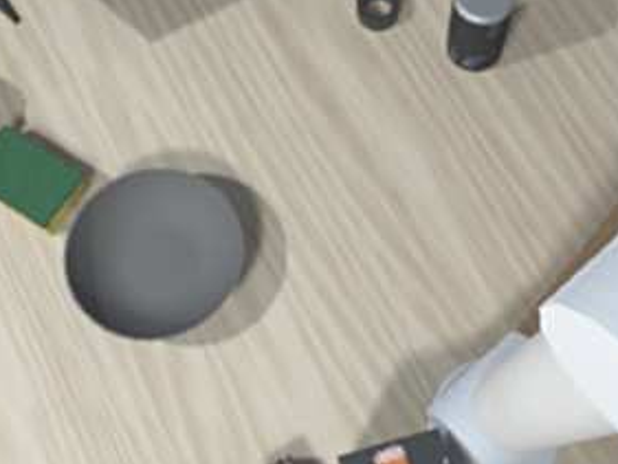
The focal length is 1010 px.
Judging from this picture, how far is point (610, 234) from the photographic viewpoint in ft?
3.364

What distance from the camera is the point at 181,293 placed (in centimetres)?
109.7

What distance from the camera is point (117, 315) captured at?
3.531 feet

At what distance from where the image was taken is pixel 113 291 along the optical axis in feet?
3.597

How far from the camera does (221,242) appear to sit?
1097 millimetres
